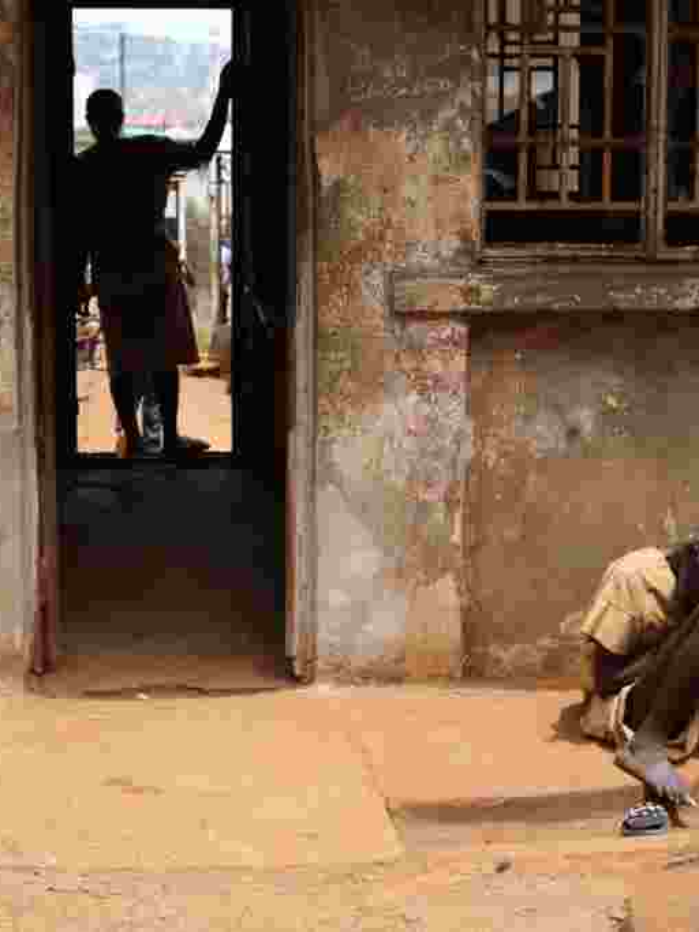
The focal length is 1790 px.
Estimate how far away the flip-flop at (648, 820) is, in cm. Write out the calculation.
Endpoints: (621, 821), (670, 821)
True size ≈ 14.3 cm
Apparent size = 670 − 621 = 49 px
Depth = focal length × true size / apparent size = 1790 × 14.3 / 49 = 522.4 cm
